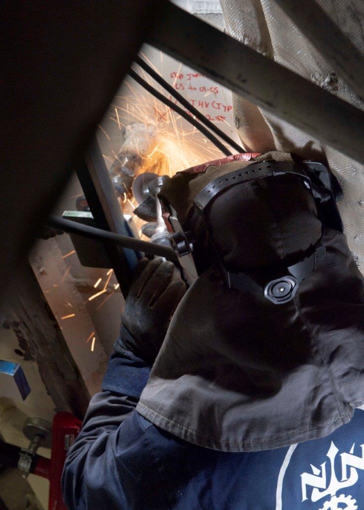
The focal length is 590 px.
1. What's the actual width across the black welding helmet at (x=253, y=220)? Reply in plain English.
Width-wise, the black welding helmet at (x=253, y=220) comes in at 23.2 centimetres.
2. If you measured straight from the dark work glove at (x=150, y=307) to the black pipe at (x=113, y=238) with a ruler, what would you get? Reply in plain English.
The distance from the dark work glove at (x=150, y=307) to the black pipe at (x=113, y=238) is 14.2 centimetres.
3. Which is farther away in this picture, the black welding helmet at (x=253, y=220) or the black pipe at (x=113, y=238)? Reply in plain English.
Of the black welding helmet at (x=253, y=220) and the black pipe at (x=113, y=238), the one with the larger depth is the black pipe.
